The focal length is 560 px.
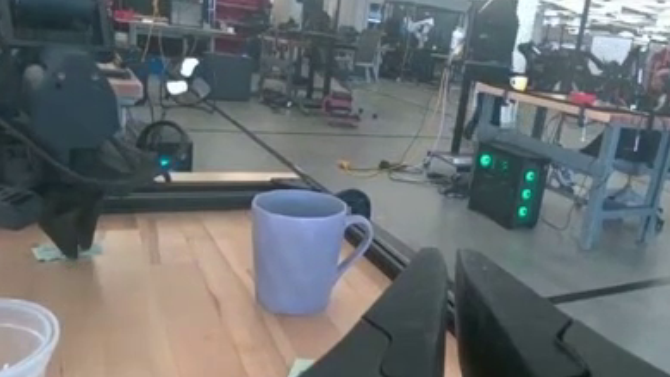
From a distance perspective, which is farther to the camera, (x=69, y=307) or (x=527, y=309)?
(x=69, y=307)

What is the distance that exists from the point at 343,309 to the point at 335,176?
3.299m

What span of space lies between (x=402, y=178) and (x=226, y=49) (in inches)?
83.70

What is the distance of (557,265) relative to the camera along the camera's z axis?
3.129 meters

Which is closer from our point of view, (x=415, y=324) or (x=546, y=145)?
(x=415, y=324)

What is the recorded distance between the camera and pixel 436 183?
4523 millimetres

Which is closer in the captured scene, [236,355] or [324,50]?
[236,355]

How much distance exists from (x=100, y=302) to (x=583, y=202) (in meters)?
3.600

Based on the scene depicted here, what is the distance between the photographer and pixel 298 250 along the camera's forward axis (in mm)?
504

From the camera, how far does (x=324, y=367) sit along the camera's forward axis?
0.064 metres

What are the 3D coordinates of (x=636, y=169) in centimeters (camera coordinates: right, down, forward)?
(199.1, -12.6, 350.7)

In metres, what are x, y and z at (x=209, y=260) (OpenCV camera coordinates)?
(-0.135, 0.079, 0.626)

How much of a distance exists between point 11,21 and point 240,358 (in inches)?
12.87

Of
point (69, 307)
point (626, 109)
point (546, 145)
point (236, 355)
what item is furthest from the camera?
point (546, 145)

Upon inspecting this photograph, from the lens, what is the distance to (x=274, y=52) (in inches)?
216.86

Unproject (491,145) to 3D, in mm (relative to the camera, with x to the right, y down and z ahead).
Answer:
(1023, -280, 3574)

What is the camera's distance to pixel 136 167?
55.0 cm

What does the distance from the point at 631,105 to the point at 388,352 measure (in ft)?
12.239

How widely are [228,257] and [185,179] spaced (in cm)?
25.3

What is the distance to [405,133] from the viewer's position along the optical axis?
508.2 cm

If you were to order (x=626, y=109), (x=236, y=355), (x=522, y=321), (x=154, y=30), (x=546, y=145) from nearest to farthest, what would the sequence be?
(x=522, y=321) → (x=236, y=355) → (x=626, y=109) → (x=546, y=145) → (x=154, y=30)

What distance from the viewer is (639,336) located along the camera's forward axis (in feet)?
7.932

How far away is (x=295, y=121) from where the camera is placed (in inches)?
198.24
